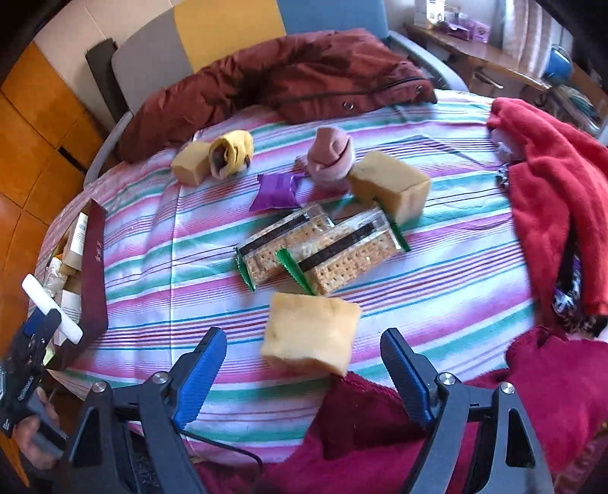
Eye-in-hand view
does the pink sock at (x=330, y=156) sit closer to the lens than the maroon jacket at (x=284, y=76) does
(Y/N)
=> Y
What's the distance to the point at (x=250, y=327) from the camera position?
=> 21.5 cm
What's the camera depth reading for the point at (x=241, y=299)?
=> 22.6 cm
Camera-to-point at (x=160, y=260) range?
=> 26.4 cm
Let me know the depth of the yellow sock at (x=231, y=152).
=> 24.2 cm
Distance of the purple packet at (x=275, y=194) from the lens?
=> 23.6 cm
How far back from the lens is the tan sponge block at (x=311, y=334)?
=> 16.2 cm
